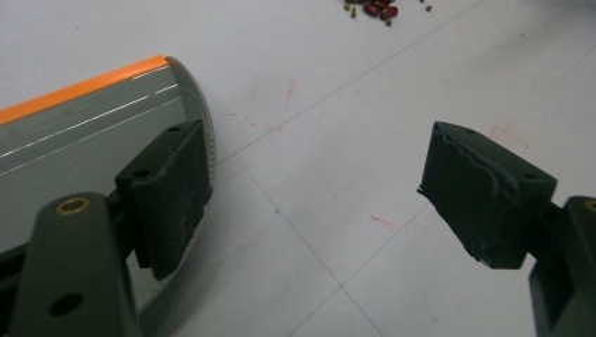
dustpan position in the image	(85, 132)
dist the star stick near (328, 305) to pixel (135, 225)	No star stick in view
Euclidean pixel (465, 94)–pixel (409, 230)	12 centimetres
